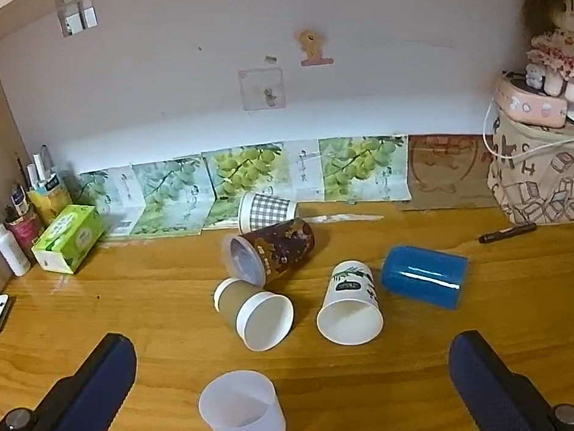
Q1. Given the wooden desk and the checked cup at 265,211, return the one farther from the camera.
A1. checked cup

Q2. Where along the depth axis is the doll, counting from the camera (inches)? Just the number.
A2. 15.4

Q3. Estimate the camera's range to the green tissue box. Report lengths in inches. Just the number.
A3. 22.5

Q4. Please tell me whether the white plastic cup at 244,412 or the dark patterned cup at 270,249 is farther from the camera.
A4. dark patterned cup

Q5. For a two-finger grasp, how wide is the white leaf-print cup at 350,302 (inches)? Just the number.
A5. 2.5

